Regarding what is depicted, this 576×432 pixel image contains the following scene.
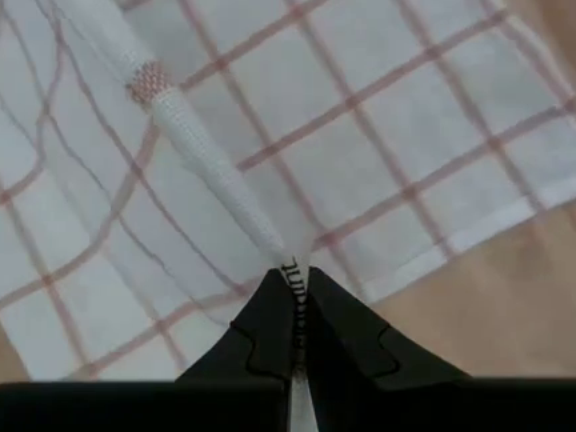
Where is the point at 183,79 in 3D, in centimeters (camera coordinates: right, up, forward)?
(-6.8, 8.9, 27.7)

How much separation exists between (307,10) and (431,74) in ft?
0.279

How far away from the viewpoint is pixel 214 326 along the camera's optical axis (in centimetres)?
28.1

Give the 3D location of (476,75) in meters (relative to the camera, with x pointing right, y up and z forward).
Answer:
(0.111, 0.083, 0.262)

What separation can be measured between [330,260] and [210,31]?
6.52 inches

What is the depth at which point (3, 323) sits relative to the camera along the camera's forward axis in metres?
0.299

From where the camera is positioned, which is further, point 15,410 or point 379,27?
point 379,27

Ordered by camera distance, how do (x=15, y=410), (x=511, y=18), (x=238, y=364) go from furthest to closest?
1. (x=511, y=18)
2. (x=238, y=364)
3. (x=15, y=410)

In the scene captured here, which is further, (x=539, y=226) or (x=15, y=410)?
(x=539, y=226)

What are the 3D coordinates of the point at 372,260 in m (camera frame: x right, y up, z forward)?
(0.052, -0.028, 0.273)

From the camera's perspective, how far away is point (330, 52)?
0.880 ft

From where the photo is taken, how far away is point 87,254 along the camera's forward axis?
0.291 meters

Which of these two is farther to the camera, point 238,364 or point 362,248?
point 362,248

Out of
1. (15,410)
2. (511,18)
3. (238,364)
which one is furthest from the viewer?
(511,18)

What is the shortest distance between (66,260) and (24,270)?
34mm

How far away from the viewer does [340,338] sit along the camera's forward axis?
0.232 feet

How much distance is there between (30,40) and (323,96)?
0.676 feet

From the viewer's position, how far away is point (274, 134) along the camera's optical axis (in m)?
0.274

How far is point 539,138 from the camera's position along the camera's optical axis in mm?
260

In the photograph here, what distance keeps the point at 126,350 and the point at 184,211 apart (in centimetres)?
10.5

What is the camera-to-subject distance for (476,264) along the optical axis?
267mm

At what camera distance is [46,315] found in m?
0.296

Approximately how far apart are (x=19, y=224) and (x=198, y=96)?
0.520 ft
